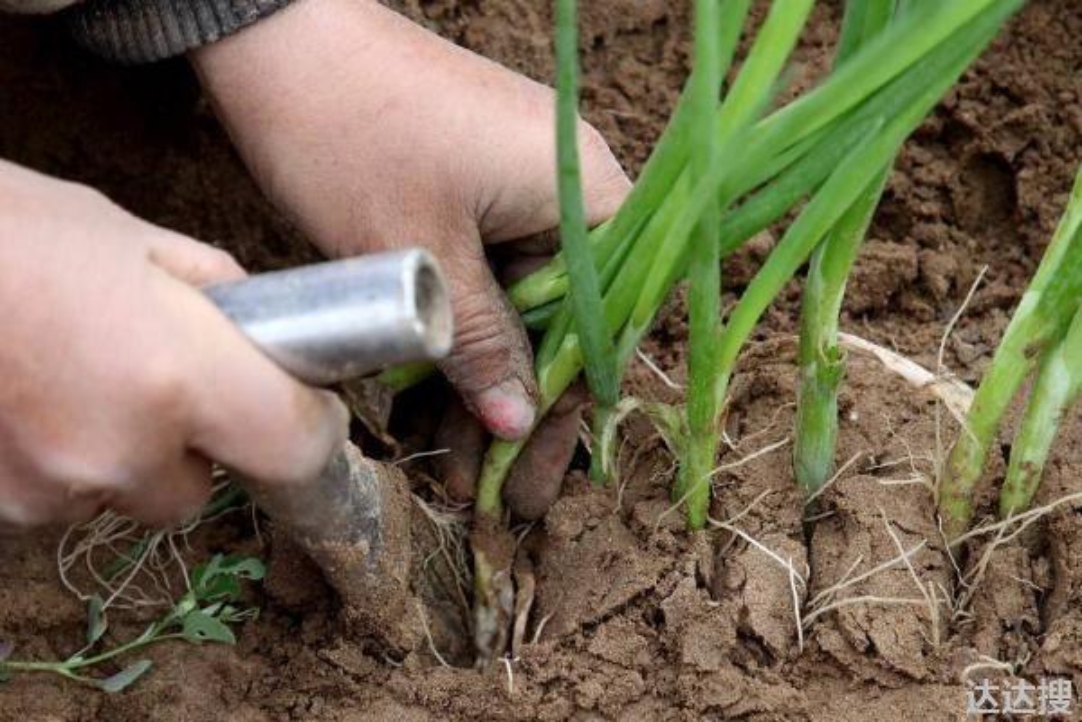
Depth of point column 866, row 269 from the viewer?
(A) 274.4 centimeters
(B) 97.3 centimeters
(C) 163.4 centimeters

(B)

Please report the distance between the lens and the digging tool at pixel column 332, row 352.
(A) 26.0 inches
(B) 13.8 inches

(A)

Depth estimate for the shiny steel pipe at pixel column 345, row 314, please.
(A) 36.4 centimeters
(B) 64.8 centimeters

(B)

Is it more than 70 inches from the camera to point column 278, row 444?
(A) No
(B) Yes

(A)

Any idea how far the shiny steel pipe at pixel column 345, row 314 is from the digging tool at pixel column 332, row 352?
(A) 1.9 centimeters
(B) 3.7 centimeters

(A)

